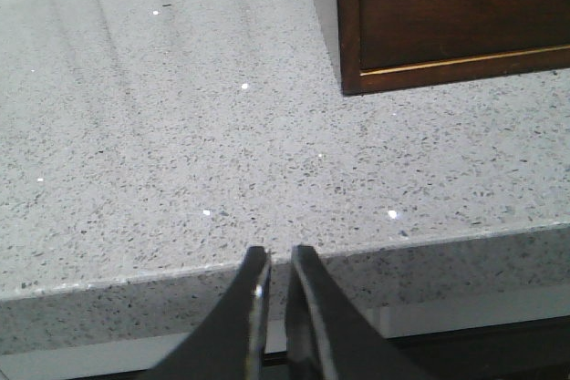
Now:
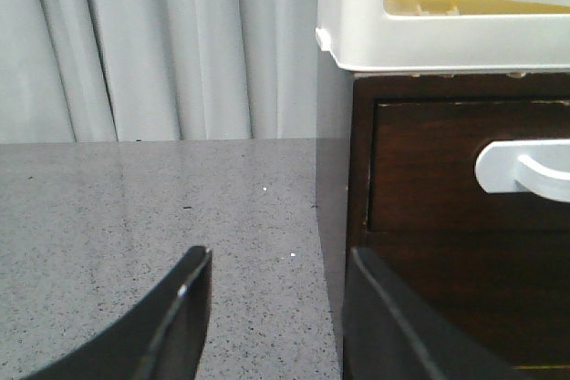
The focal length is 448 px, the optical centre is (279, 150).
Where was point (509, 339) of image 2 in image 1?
[533, 12]
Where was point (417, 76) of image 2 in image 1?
out of view
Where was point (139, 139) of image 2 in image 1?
out of view
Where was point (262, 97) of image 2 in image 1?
out of view
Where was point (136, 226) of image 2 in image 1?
[112, 25]
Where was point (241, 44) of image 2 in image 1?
out of view
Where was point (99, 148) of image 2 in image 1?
out of view
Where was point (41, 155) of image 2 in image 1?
out of view
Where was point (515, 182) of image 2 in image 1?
out of view
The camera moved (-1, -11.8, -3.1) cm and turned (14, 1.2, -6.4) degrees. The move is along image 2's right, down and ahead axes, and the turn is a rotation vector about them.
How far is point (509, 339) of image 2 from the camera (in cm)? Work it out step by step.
In image 1: (533, 12)
Lens distortion: small
Without the rotation = (533, 12) rotated by (-14, -1.2, 6.4) degrees = (519, 153)
Shift in y = 153 − 339 = -186 px
Pixels from centre = 153 − 150 = 3 px
Depth = (focal length × move down − pixels from centre × move ahead) ÷ shift = (448 × (-11.8) − 3 × (-3.1)) ÷ (-186) = (-5286.4 − (-9.3)) ÷ (-186) = -5277.1 ÷ (-186) = 28.4 cm
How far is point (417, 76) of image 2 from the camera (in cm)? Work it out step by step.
In image 1: out of view, so can't triangulate
Depth ≈ 23.5 cm
